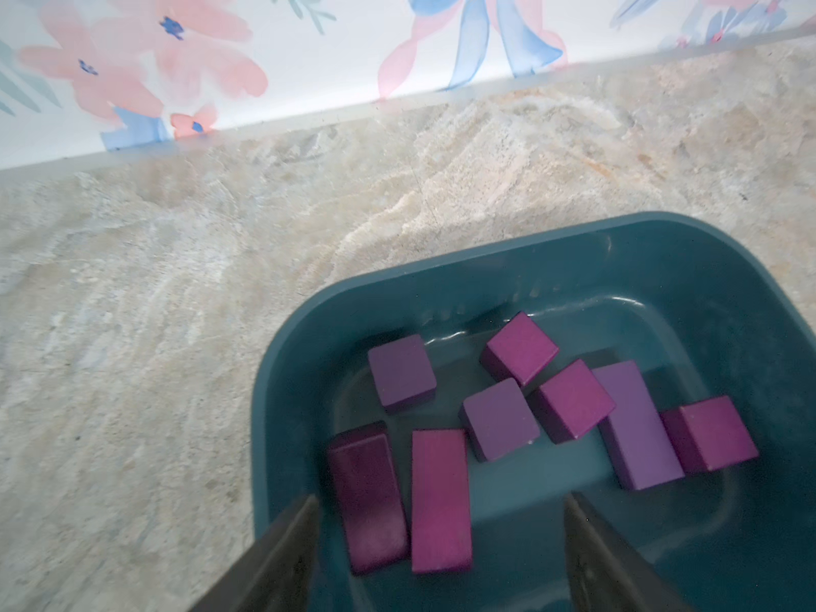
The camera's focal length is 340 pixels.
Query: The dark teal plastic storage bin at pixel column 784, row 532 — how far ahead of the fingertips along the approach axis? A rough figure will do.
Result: 3 centimeters.
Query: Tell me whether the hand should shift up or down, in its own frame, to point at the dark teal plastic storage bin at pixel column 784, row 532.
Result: Down.
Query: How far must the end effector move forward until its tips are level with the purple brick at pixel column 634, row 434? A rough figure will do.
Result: 7 centimeters.
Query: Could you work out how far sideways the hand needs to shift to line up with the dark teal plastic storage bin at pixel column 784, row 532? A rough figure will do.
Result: 15 centimeters right.
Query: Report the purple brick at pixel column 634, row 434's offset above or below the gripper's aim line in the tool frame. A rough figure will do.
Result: 5 centimeters down.
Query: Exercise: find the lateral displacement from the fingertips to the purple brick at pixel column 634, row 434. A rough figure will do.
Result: 10 centimeters right.
